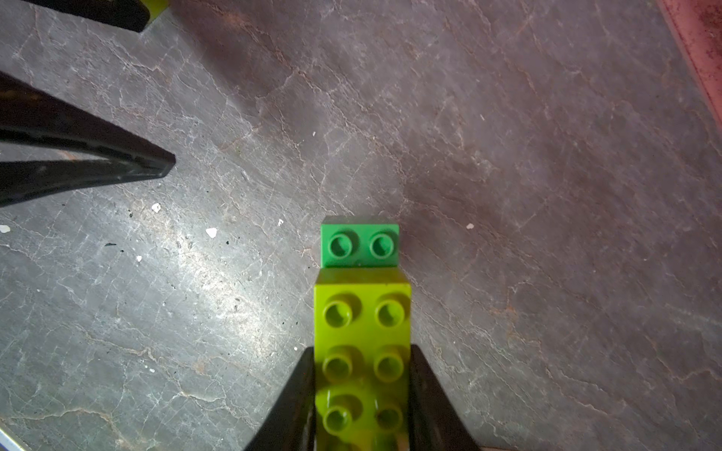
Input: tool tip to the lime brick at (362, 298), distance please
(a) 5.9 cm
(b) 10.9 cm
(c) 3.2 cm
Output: c
